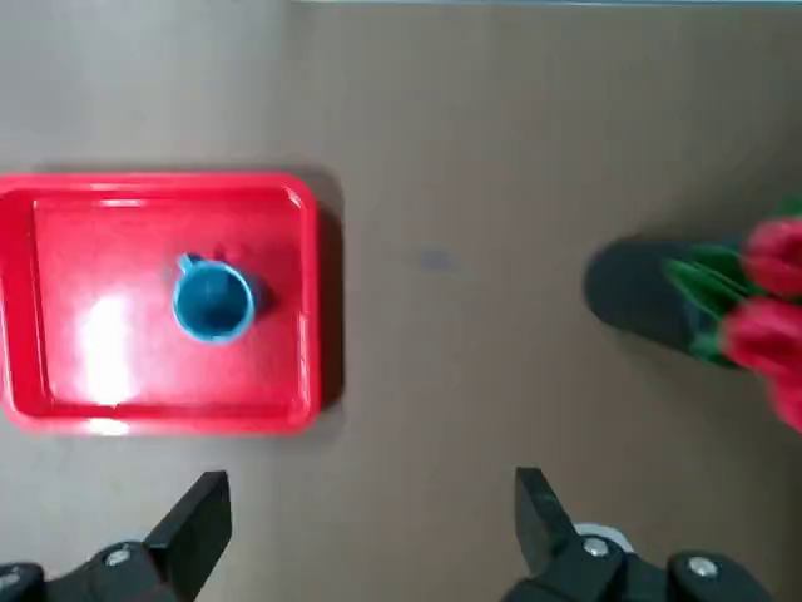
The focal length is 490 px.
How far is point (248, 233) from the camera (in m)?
0.510
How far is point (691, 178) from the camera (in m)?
0.505
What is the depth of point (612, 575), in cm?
8.8
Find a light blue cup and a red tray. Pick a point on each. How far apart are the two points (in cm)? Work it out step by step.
Light blue cup: at (213, 304), depth: about 50.7 cm
Red tray: at (139, 240), depth: about 51.1 cm
Gap in the image plane: about 10.5 cm
Depth gap = 51.1 - 50.7 = 0.4 cm
Straight-line distance = sqrt(gap in the image plane^2 + depth gap^2) = sqrt(10.5^2 + 0.4^2) = 10.5 cm
